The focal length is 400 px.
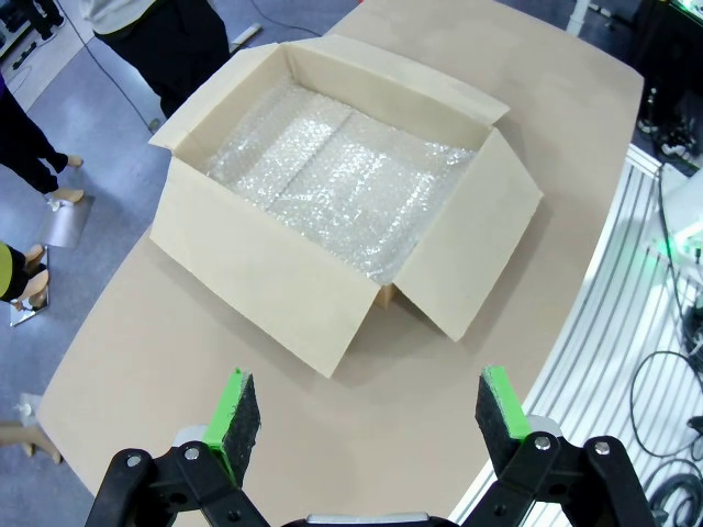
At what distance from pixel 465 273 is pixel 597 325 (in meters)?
0.363

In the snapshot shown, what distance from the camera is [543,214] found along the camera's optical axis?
528 millimetres

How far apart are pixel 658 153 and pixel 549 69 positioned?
5.061 ft

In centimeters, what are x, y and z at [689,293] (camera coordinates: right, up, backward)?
(69.3, -4.9, -60.5)

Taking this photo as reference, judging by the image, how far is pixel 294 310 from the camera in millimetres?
449

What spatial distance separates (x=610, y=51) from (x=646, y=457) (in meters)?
2.365

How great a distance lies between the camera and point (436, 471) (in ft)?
1.420

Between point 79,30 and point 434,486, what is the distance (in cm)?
363.5

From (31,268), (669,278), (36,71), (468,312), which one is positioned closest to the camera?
(468,312)

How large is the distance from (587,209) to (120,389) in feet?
2.441

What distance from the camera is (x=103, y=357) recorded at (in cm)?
51.7

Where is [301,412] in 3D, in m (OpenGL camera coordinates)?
(-0.062, -0.177, -0.471)

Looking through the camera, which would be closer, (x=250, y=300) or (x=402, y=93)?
(x=250, y=300)

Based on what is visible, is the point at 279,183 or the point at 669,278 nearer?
the point at 279,183

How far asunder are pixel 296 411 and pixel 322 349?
0.323 ft

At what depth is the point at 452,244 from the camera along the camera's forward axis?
0.432 m

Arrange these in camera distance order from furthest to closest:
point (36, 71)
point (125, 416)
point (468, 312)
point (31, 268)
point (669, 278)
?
point (36, 71) > point (31, 268) > point (669, 278) > point (125, 416) > point (468, 312)

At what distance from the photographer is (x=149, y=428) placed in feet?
1.565

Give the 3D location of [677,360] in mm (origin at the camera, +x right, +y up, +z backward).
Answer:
(623, -174, -565)

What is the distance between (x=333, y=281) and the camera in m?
0.425

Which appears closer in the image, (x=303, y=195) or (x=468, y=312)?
(x=468, y=312)

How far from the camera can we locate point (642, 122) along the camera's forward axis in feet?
5.248

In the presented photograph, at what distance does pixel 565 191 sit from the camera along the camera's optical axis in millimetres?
537
